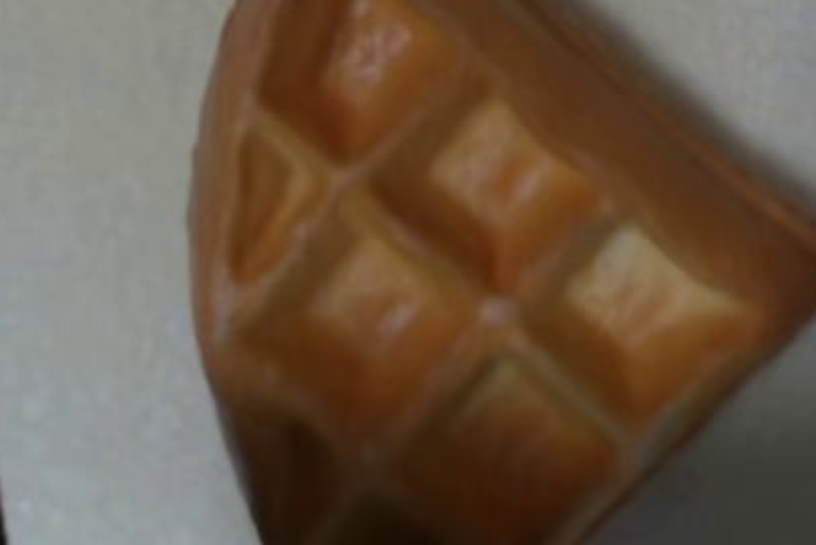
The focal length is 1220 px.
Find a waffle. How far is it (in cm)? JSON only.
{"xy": [485, 278], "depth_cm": 14.3}
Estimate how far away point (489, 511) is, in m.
0.147
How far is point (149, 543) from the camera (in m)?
0.185
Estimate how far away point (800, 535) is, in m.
0.179
